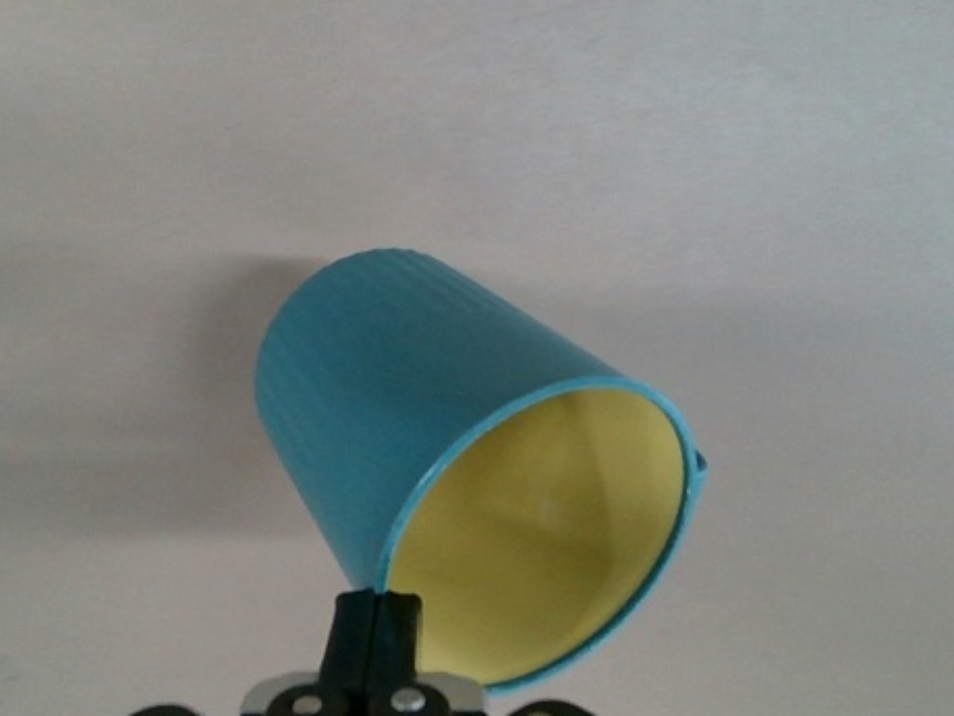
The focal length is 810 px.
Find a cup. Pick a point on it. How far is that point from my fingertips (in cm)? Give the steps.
Where the fingertips would meet: pixel (377, 636), depth ≈ 16.4 cm
Cup: pixel (478, 470), depth ≈ 23.5 cm
Forward = object depth - fingertip depth = 23.5 - 16.4 = 7.1 cm
Right of the fingertips ≈ 2.5 cm
Down from the fingertips ≈ -2.3 cm
Total distance = √(forward² + right² + down²) = √(7.1² + 2.5² + (-2.3)²) = 7.9 cm
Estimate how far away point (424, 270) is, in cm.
21.7
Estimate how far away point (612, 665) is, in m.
0.363
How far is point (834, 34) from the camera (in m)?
0.319
